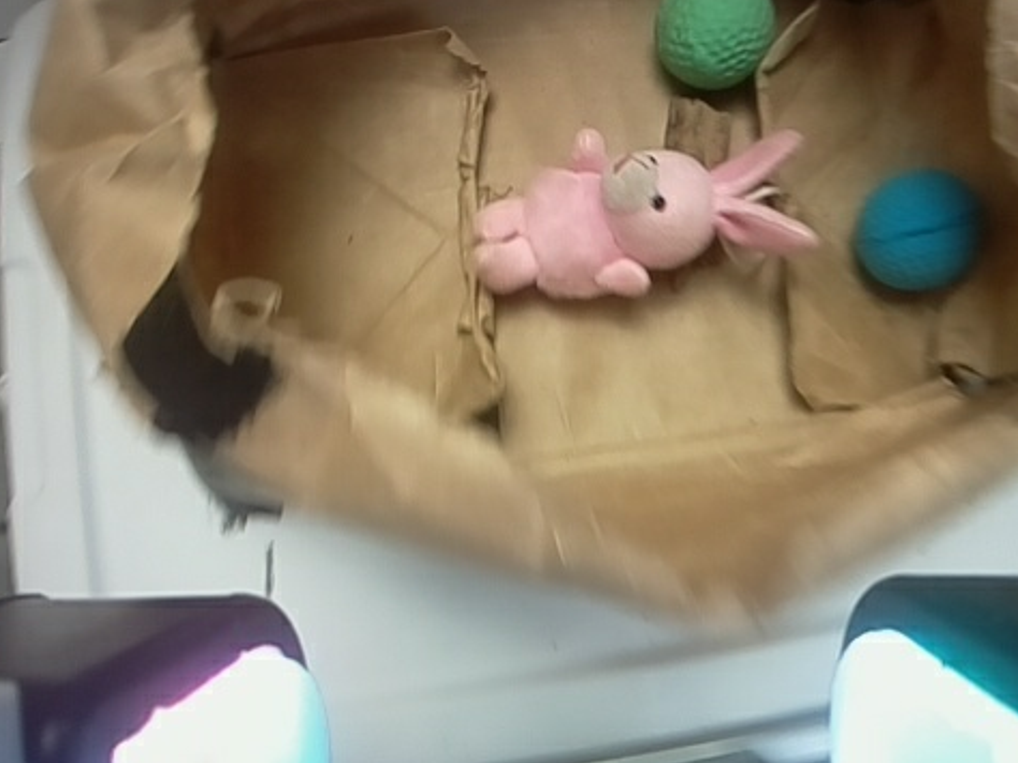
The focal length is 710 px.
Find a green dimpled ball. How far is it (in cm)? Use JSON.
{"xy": [716, 18], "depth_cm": 22.4}
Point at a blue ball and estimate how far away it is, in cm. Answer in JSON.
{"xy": [918, 235], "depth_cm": 22.4}
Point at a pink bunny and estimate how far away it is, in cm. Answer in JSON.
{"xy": [593, 224], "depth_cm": 21.9}
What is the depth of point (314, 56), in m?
0.245
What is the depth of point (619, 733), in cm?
23.1
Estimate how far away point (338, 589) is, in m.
0.232
